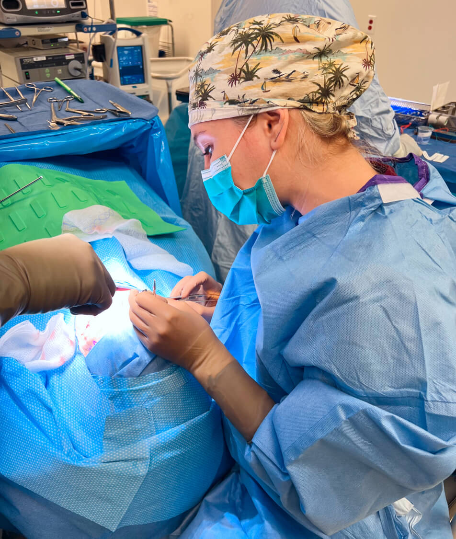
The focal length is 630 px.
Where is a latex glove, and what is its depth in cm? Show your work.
Pixel: (200, 357)
Endpoints: (132, 290), (262, 418)
Apparent size = sqrt((262 - 132)**2 + (418 - 290)**2) = 182 px
True size ~ 25.9 cm
Distance from the camera = focal length * true size / apparent size = 630 * 25.9 / 182 = 89.7 cm
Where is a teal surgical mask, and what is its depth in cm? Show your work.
Pixel: (241, 199)
Endpoints: (210, 165), (273, 218)
Apparent size = sqrt((273 - 210)**2 + (218 - 165)**2) = 82 px
True size ~ 12.1 cm
Distance from the camera = focal length * true size / apparent size = 630 * 12.1 / 82 = 93.0 cm
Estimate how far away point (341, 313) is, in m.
0.747
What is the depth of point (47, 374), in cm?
90.8
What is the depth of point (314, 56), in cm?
82.7
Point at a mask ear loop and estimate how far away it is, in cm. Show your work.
Pixel: (272, 152)
Endpoints: (263, 177), (283, 121)
Apparent size = sqrt((283 - 263)**2 + (177 - 121)**2) = 59 px
True size ~ 8.2 cm
Distance from the camera = focal length * true size / apparent size = 630 * 8.2 / 59 = 87.6 cm
